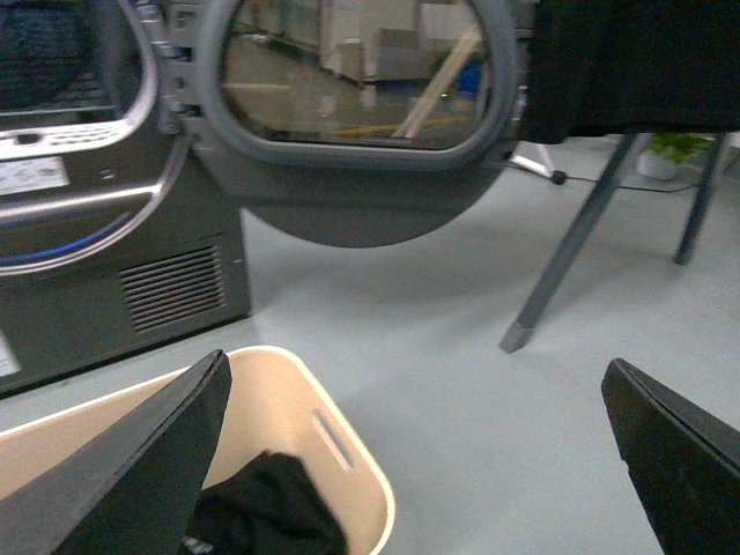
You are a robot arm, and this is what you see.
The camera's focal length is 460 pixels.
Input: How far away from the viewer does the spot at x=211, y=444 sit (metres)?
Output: 0.091 m or so.
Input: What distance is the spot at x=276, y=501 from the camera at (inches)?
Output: That's 19.6 in.
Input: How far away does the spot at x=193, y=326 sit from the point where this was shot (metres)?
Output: 0.866 m from the camera.
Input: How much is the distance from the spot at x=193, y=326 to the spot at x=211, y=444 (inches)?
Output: It comes to 32.7 in.
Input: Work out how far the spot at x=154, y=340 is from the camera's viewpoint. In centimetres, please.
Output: The depth is 84.4 cm.
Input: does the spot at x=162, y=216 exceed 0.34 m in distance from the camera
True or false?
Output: true
